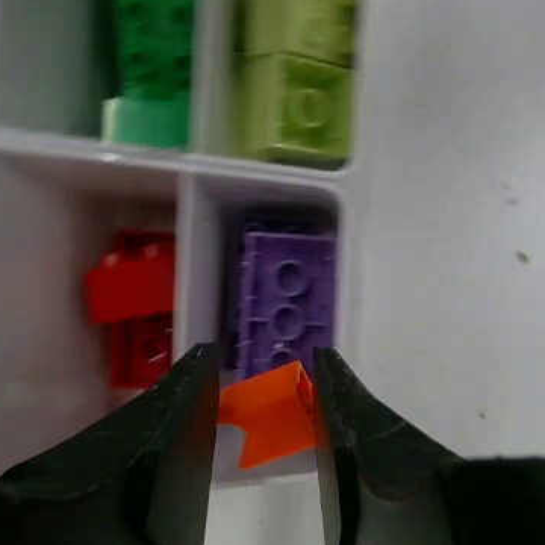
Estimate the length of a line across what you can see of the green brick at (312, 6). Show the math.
True size ≈ 3.8 cm
Edges: (244, 4), (353, 8)
Size in pixels = √((353 - 244)² + (8 - 4)²) = 109 px
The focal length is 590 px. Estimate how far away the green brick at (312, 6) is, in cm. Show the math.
Depth = focal length × true size / size in pixels = 590 × 3.8 / 109 = 20.6 cm
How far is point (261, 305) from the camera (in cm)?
21.7
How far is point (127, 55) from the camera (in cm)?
20.3
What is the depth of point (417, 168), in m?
0.256
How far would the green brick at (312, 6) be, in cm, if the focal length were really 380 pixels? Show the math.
Depth = focal length × true size / size in pixels = 380 × 3.8 / 109 = 13.2 cm
